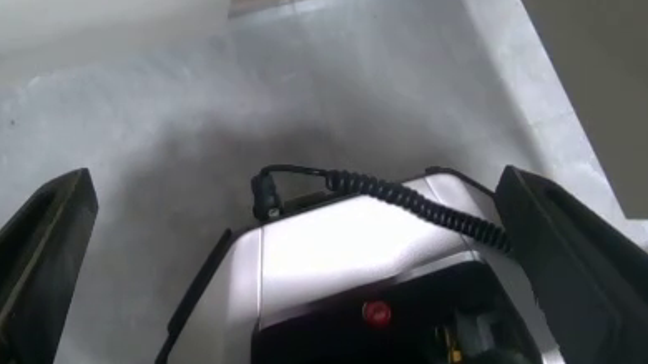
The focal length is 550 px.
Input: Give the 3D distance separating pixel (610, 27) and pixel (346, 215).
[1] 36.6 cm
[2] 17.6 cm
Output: 1
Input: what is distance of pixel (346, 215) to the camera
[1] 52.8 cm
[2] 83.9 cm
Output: 1
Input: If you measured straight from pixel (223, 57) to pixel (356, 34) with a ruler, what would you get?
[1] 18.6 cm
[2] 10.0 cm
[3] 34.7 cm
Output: 1
